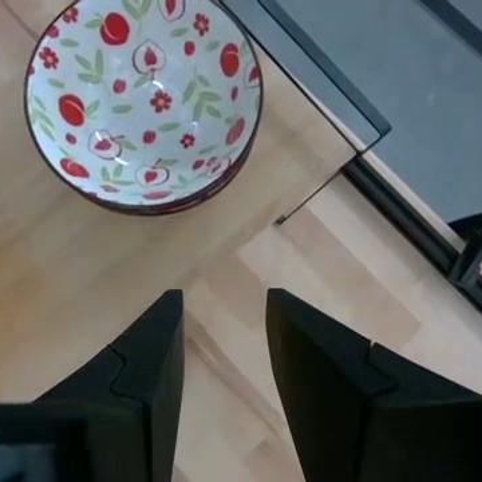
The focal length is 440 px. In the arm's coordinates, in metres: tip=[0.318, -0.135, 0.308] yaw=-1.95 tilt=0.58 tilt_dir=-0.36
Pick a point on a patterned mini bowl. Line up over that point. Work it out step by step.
Patterned mini bowl: pixel (143, 99)
Going straight down, the gripper lands at: (208, 331)
Offset right in the image ≈ -0.043 m
Offset up in the image ≈ 0.134 m
Image right, in the arm's axes = (cos(yaw), sin(yaw)) = (cos(-1.95), sin(-1.95)) = (-0.370, -0.929)
Image up, in the arm's axes = (-sin(yaw), cos(yaw)) = (0.929, -0.370)
Move = offset right · image right + offset up · image up = -0.043 · (-0.370, -0.929) + 0.134 · (0.929, -0.370) = (0.140, -0.010) m
New position = tip + move = (0.318, -0.135) + (0.140, -0.010) = (0.458, -0.145) m
Length of the move = √(0.140² + (-0.010)²) = 0.140 m
Lined up to begin with (within 0.02 m)? 0.140 ≥ 0.02, so no
